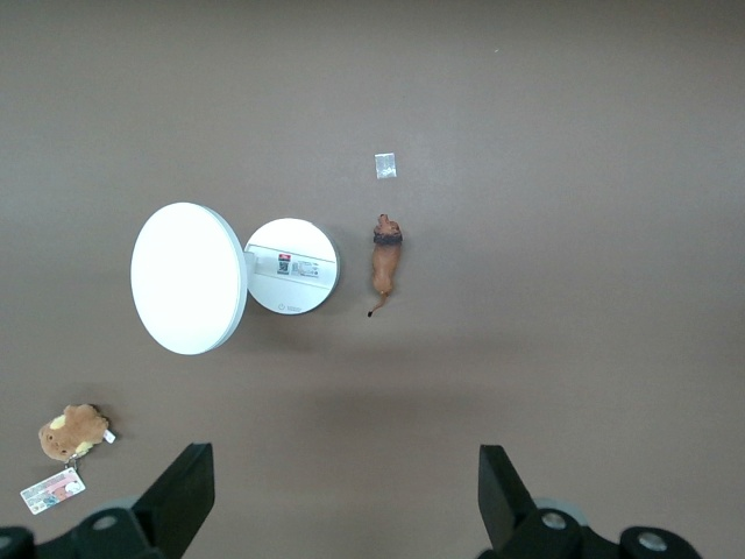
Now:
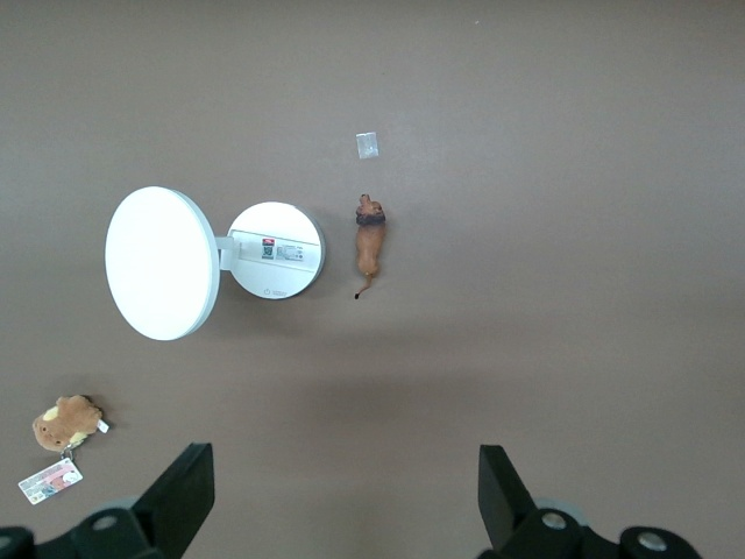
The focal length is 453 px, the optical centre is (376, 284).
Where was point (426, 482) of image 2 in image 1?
[433, 503]
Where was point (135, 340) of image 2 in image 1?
[146, 351]
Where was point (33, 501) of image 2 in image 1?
[34, 511]
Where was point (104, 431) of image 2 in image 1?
[110, 441]
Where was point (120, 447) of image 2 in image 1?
[125, 458]
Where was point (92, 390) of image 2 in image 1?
[100, 400]
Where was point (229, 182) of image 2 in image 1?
[248, 197]
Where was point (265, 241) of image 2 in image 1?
[282, 257]
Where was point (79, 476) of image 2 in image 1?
[82, 487]
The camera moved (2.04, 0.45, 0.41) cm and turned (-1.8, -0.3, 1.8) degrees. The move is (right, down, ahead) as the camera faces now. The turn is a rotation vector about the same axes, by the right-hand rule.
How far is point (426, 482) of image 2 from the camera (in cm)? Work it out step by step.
Match in image 1: (433, 503)
Lens distortion: small
With the camera's turn undone = (433, 503) rotated by (1.8, 0.3, -1.8) degrees = (441, 484)
Parallax in x = 441 − 426 = 15 px
Pixels from centre = 441 − 376 = 65 px
Depth = (focal length × move right − pixels from centre × move ahead) / parallax = (453 × 2.04 − 65 × 0.41) / 15 = (924.12 − 26.65) / 15 = 897.47 / 15 = 59.8 cm
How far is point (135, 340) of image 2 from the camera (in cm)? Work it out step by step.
Match in image 1: (146, 351)
Lens distortion: small
With the camera's turn undone = (146, 351) rotated by (1.8, 0.3, -1.8) degrees = (152, 343)
Parallax in x = 152 − 135 = 17 px
Pixels from centre = 152 − 376 = -224 px
Depth = (focal length × move right − pixels from centre × move ahead) / parallax = (453 × 2.04 − (-224) × 0.41) / 17 = (924.12 − (-91.84)) / 17 = 1015.96 / 17 = 59.8 cm
